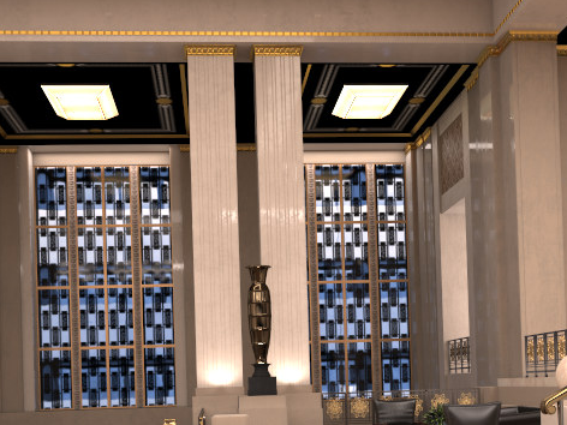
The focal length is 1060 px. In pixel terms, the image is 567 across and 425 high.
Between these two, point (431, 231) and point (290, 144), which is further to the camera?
point (431, 231)

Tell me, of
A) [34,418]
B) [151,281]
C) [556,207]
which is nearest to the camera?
[556,207]

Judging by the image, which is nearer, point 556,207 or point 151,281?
point 556,207

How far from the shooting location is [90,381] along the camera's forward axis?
2309 cm

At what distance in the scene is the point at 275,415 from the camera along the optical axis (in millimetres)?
14418

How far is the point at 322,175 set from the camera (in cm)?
2419

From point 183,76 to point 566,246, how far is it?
716 cm

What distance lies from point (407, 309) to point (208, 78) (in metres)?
9.11

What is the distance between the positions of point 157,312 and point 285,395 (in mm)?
9382

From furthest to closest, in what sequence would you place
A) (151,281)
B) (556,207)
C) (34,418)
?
1. (151,281)
2. (34,418)
3. (556,207)

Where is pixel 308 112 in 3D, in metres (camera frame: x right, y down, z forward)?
(0.50, -1.96, 21.56)

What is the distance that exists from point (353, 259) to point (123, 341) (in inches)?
215

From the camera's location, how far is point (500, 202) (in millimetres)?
16779

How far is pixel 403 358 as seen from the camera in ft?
77.6

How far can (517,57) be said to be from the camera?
53.9ft

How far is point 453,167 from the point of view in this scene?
20.7 m

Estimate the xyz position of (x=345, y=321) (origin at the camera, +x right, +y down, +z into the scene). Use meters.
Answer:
(1.39, 2.43, 23.66)

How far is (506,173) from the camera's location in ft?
54.7

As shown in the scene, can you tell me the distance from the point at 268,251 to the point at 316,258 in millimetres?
7523

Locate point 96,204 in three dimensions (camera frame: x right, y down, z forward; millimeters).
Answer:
(-4105, -145, 23741)

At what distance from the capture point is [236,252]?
16.4 meters

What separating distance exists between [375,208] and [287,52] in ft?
25.8
